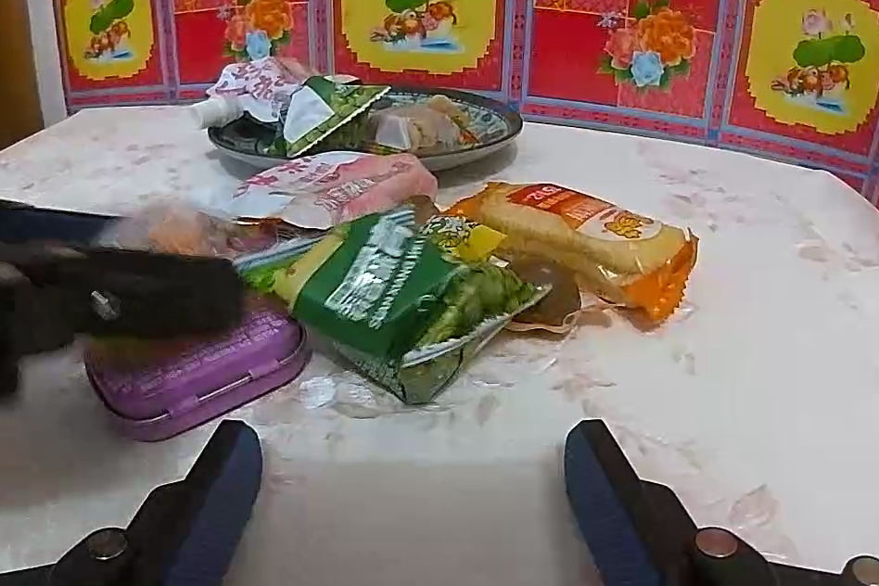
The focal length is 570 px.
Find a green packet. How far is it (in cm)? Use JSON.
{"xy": [376, 289], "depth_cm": 13.4}
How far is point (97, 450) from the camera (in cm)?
12.4
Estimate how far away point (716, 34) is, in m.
0.33
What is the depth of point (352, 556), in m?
0.10
